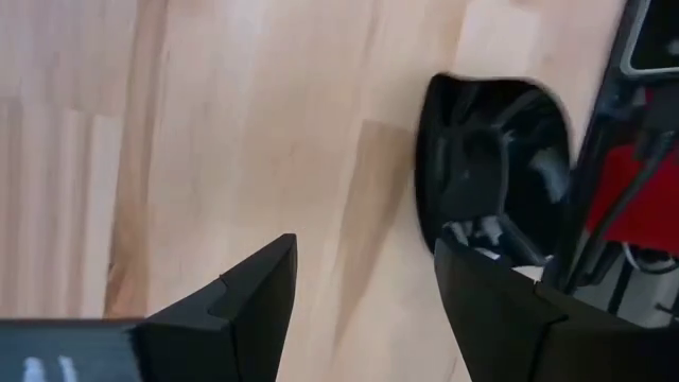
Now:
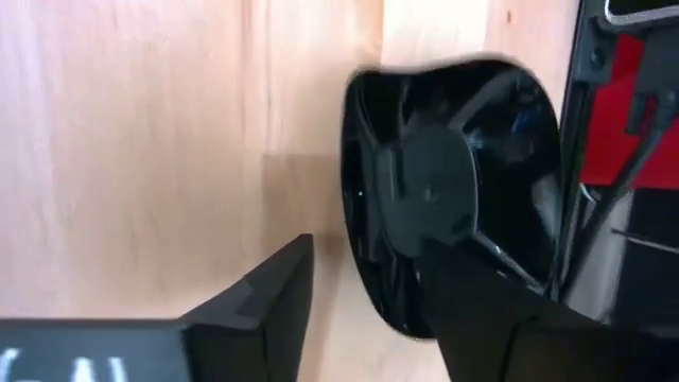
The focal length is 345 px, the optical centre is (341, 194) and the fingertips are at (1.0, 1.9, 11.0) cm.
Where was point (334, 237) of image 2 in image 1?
[399, 187]
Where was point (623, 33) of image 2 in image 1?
[639, 82]
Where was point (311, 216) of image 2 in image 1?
[386, 170]
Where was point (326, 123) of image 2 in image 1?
[408, 107]
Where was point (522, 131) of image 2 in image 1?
[541, 134]
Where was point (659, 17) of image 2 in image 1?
[664, 72]
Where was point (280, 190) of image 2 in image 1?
[370, 145]
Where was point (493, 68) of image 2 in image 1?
[524, 86]
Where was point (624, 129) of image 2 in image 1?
[630, 156]
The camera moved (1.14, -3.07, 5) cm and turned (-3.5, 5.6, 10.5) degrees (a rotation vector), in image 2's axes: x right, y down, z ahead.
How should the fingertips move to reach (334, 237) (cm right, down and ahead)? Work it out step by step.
Match in image 1: (399, 187)
Lens distortion: small
Without the rotation = (399, 187) rotated by (3.5, -5.6, -10.5) degrees = (361, 159)
Shift in y = 159 − 237 = -78 px
Pixels from centre = 159 − 194 = -35 px
Depth = (focal length × move down − pixels from centre × move ahead) / shift = (345 × (-3.07) − (-35) × 5) / (-78) = (-1059.15 − (-175)) / (-78) = -884.15 / (-78) = 11.3 cm
Right of the camera = (x − centre x) × depth / focal length = (334 − 341) × 11.3 / 345 = -0.2 cm
Down from the camera = (y − centre y) × depth / focal length = (237 − 194) × 11.3 / 345 = 1.4 cm
From the fingertips = (right, down, depth) − fingertips = (-0.2, 1.4, 11.3) − (1.0, 1.9, 11.0) = (-1.2, -0.5, 0.3) cm
Between the fingers? yes
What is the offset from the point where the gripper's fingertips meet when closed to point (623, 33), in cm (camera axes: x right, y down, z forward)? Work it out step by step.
Match in image 1: (639, 82)
Lens distortion: small
Without the rotation = (639, 82) rotated by (3.5, -5.6, -10.5) degrees = (566, 20)
Shift in x = 566 − 623 = -57 px
Pixels from centre = 566 − 341 = 225 px
Depth = (focal length × move right − pixels from centre × move ahead) / shift = (345 × 1.14 − 225 × 5) / (-57) = (393.3 − 1125) / (-57) = -731.7 / (-57) = 12.8 cm
Right of the camera = (x − centre x) × depth / focal length = (623 − 341) × 12.8 / 345 = 10.5 cm
Down from the camera = (y − centre y) × depth / focal length = (33 − 194) × 12.8 / 345 = -6.0 cm
From the fingertips = (right, down, depth) − fingertips = (10.5, -6.0, 12.8) − (1.0, 1.9, 11.0) = (9.5, -7.9, 1.8) cm
Between the fingers? no
